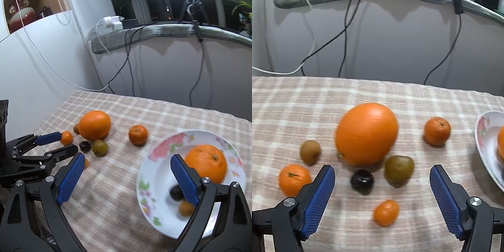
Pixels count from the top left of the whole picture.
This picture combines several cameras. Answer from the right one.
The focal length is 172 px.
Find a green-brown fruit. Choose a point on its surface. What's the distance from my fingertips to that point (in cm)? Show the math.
Where the fingertips would meet: at (382, 167), depth ≈ 13.1 cm
Green-brown fruit: at (399, 170), depth ≈ 17.4 cm
Forward = object depth − fingertip depth = 17.4 − 13.1 = 4.3 cm
Right of the fingertips ≈ 1.8 cm
Down from the fingertips ≈ 1.5 cm
Total distance = √(forward² + right² + down²) = √(4.3² + 1.8² + 1.5²) = 4.9 cm
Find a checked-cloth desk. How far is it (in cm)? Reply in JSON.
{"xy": [254, 116], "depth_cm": 21.5}
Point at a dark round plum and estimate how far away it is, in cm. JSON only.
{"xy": [361, 180], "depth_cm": 16.5}
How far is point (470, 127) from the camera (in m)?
0.271
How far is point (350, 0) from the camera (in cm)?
31.3
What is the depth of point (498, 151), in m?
0.234
